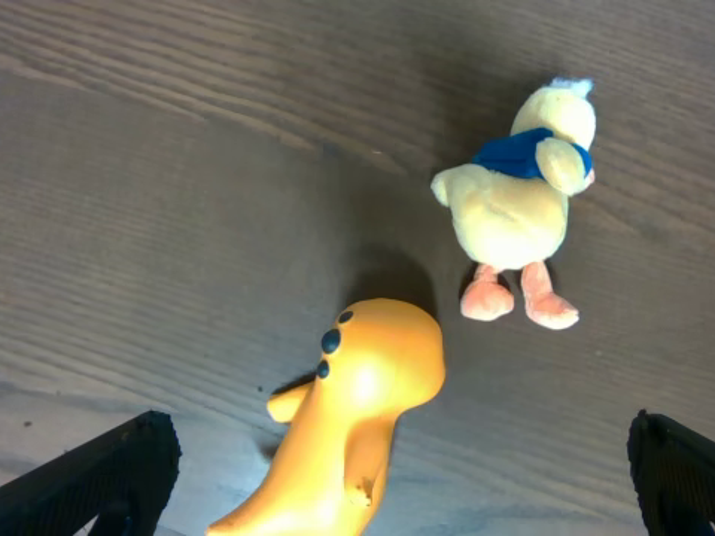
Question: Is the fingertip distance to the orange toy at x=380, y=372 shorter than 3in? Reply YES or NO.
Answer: NO

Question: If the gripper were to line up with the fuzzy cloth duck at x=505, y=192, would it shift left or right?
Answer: right

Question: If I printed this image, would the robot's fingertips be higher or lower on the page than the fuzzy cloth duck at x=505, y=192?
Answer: lower

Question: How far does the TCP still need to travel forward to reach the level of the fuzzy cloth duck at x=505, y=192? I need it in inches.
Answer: about 6.9in

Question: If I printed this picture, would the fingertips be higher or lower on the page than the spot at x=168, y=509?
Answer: higher

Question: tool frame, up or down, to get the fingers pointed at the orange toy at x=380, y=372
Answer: down

